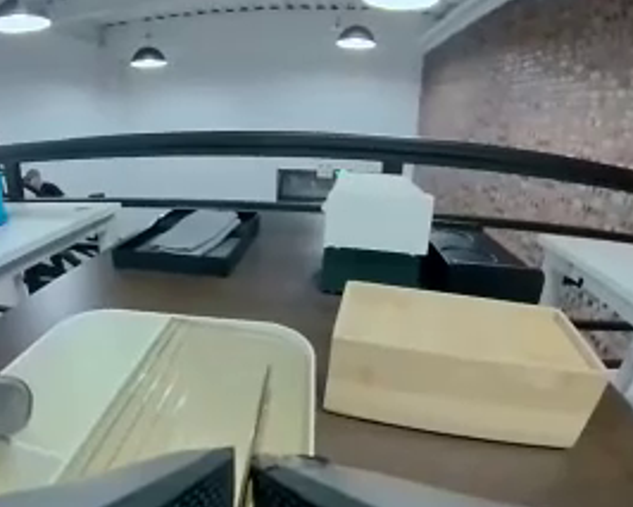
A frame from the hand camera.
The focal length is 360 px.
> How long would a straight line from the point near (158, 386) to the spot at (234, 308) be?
34.1 cm
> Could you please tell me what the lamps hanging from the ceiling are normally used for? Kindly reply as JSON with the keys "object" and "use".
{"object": "hanging lamps", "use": "lighting the room"}
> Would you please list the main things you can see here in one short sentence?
I can see a cream tray, a light wooden box, a white box on a dark green one, a black tray, hanging lamps, a black rail and a brick wall.
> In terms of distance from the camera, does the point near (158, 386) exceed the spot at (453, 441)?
no
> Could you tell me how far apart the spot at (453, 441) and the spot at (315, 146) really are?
94.7 cm
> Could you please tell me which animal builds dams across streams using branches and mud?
The beaver.
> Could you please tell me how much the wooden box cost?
Sorry, the photo can't show its price.
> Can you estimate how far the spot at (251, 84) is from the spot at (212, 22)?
125.5 cm
